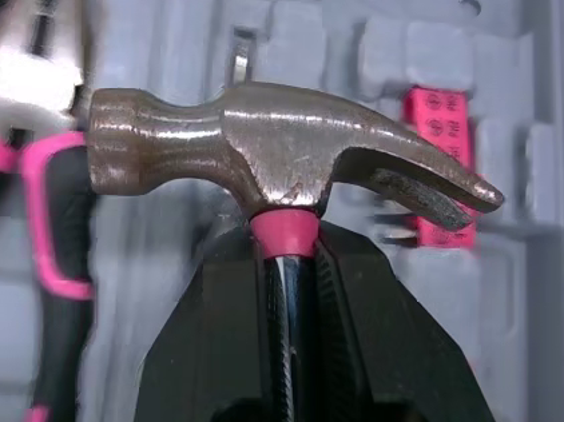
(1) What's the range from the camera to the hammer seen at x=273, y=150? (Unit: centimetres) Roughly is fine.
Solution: About 9 centimetres.
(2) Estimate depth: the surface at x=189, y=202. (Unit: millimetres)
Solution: Approximately 138 millimetres.
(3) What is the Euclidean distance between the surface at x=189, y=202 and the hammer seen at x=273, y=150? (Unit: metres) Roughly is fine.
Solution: Roughly 0.05 metres.
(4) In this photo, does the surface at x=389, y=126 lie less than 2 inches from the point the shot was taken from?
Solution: No
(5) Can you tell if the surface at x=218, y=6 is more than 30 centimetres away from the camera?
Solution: No
